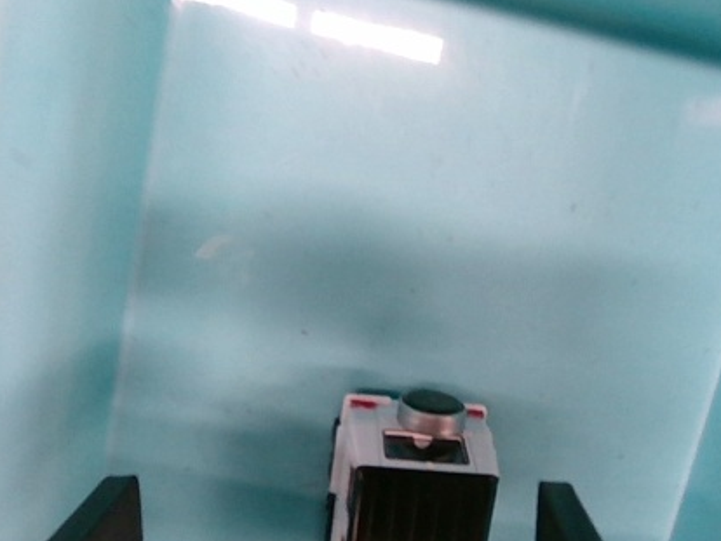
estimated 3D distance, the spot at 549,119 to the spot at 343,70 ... 7.3 cm
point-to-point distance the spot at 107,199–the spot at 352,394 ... 10.8 cm
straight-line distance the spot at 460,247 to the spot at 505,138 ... 4.1 cm
